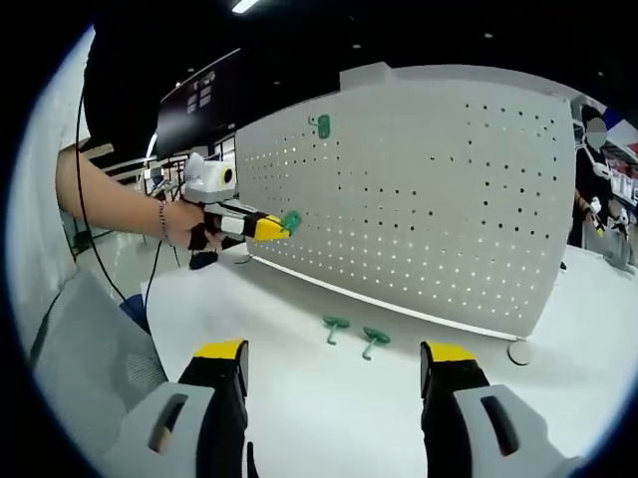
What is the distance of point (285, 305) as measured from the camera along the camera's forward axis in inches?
15.15

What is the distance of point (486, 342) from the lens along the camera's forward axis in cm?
24.0

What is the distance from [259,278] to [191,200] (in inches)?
10.62

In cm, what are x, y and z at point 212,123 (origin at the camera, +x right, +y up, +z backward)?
(-43.7, 44.7, -59.5)

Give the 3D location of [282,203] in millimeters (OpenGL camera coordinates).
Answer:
(-106, 90, -447)

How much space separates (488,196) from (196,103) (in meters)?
0.983

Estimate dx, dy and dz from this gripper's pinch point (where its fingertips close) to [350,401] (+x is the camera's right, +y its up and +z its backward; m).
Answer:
(0.011, -0.126, -0.066)

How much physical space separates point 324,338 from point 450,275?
21.3cm

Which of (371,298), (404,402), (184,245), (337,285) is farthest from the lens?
(337,285)

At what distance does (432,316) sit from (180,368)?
0.411 meters

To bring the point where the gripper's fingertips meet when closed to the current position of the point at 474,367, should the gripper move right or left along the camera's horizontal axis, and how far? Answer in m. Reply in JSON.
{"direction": "right", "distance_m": 0.048}

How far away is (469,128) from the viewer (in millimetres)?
198

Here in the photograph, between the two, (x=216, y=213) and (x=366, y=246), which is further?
(x=366, y=246)

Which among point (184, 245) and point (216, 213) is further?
point (184, 245)

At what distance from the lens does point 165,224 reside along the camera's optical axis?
0.833 ft

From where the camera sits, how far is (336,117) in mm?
306

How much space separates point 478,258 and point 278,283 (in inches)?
15.72

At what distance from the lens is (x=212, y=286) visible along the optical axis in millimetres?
450

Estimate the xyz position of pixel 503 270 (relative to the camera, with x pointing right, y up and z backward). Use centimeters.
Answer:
(24.2, -3.6, -22.1)

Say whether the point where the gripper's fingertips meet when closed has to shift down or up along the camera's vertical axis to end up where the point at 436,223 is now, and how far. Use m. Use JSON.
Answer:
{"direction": "up", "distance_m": 0.085}

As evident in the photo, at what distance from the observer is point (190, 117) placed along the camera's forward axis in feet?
2.002

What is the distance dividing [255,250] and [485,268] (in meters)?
0.552

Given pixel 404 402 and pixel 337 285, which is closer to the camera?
pixel 404 402

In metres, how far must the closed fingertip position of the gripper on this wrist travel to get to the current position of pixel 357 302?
0.266

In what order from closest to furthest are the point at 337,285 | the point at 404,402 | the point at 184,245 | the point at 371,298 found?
the point at 404,402
the point at 184,245
the point at 371,298
the point at 337,285

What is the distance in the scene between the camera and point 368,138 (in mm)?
289

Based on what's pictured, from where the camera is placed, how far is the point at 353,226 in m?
0.357
